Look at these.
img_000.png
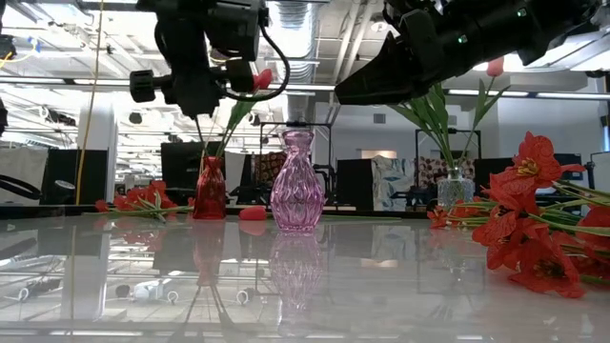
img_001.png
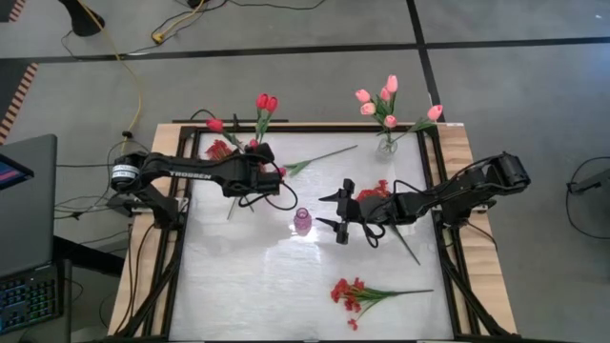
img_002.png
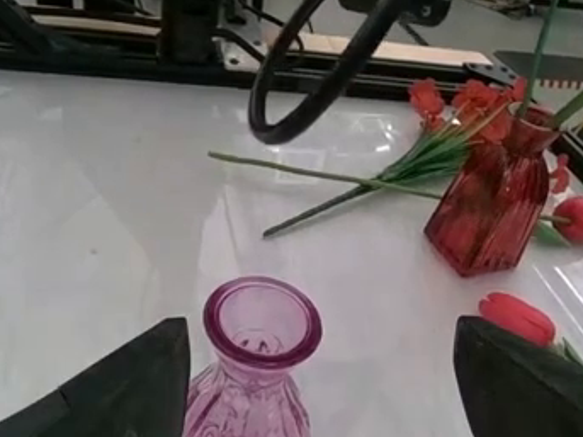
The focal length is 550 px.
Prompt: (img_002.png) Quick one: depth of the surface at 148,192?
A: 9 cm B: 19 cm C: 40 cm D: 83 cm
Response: C: 40 cm

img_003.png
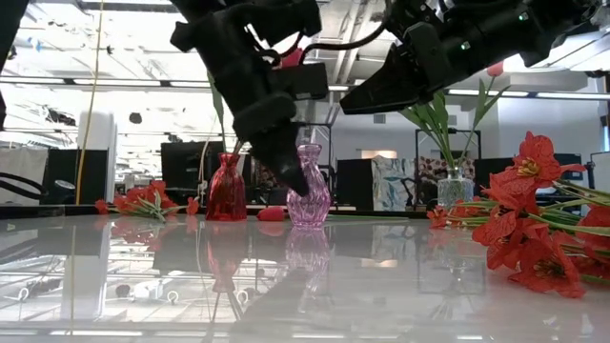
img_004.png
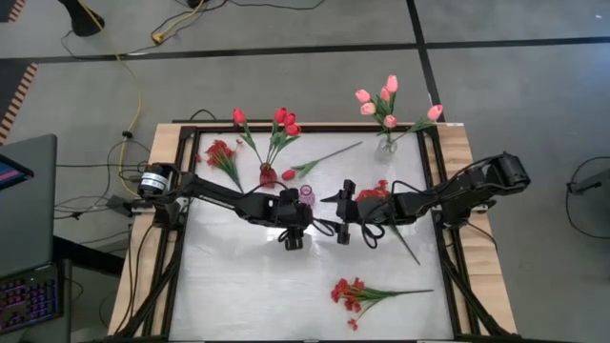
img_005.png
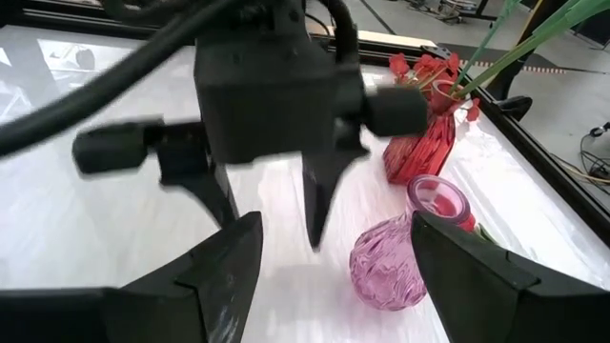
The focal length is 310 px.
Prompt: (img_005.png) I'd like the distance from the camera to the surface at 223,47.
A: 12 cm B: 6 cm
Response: A: 12 cm

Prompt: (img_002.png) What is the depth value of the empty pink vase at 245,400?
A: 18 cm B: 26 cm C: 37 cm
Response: A: 18 cm

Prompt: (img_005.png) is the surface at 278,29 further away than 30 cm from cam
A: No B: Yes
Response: A: No

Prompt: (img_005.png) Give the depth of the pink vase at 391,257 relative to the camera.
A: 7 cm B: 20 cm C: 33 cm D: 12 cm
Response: B: 20 cm

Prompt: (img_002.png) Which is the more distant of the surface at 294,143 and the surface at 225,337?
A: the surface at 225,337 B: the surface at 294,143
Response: B: the surface at 294,143

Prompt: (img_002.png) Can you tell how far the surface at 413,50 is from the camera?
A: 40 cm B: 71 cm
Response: B: 71 cm

